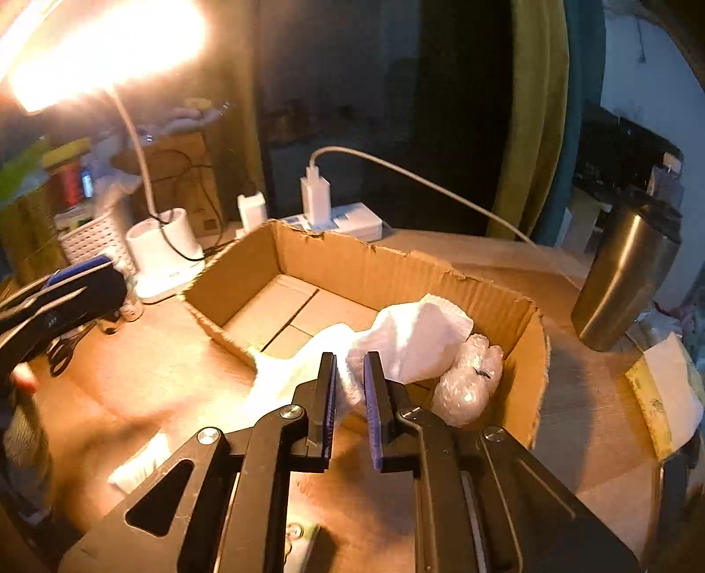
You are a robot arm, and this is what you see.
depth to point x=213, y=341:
236mm.
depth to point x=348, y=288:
260mm.
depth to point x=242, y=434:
70mm.
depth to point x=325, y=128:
582mm.
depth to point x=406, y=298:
230mm.
